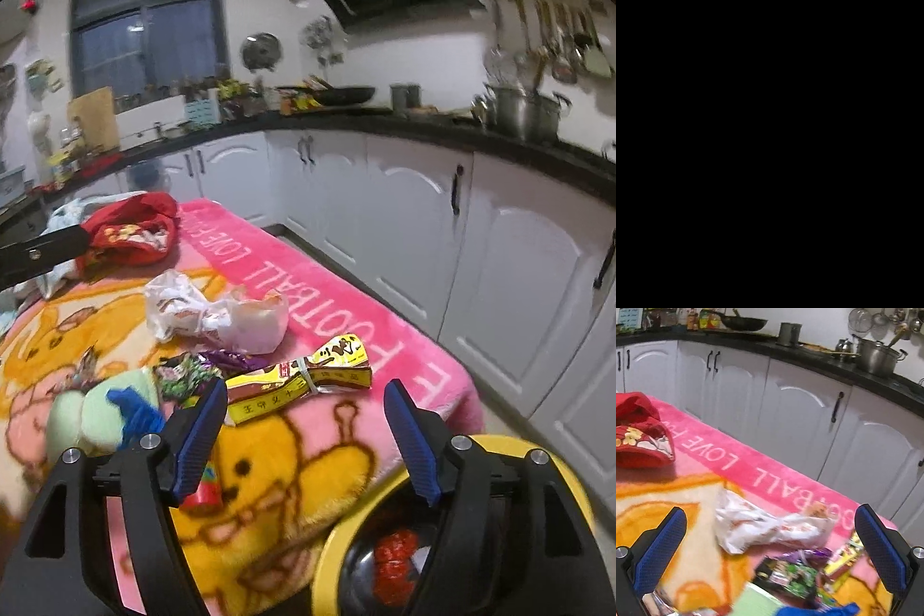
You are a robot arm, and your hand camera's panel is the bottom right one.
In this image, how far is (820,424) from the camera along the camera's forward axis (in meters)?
0.825

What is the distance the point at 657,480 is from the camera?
0.310 metres

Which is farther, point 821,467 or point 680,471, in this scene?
point 821,467

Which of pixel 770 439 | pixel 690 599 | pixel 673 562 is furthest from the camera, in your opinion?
pixel 770 439

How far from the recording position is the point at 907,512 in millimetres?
708

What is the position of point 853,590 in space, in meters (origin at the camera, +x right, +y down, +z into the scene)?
(0.112, 0.172, 0.222)

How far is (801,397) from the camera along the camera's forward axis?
830 mm

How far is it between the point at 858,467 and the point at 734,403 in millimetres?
711

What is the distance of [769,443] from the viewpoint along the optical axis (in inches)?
41.03

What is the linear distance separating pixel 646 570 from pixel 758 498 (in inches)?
10.67

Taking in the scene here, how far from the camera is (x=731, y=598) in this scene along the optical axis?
0.635ft

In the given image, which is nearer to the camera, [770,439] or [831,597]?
[831,597]

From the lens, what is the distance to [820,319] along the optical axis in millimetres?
1086

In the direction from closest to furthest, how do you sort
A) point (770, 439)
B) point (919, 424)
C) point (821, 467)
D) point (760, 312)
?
1. point (919, 424)
2. point (821, 467)
3. point (770, 439)
4. point (760, 312)

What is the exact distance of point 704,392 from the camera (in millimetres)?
1208

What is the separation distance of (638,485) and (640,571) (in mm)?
284

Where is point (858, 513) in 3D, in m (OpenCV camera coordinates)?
(0.051, 0.030, 0.108)

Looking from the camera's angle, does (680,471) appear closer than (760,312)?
Yes

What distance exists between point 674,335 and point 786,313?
0.808 meters

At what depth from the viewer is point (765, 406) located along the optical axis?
3.163 feet

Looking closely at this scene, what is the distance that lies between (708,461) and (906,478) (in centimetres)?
71.0

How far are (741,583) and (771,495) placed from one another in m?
0.163

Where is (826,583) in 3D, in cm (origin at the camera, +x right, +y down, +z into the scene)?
(6.8, 14.8, 21.4)
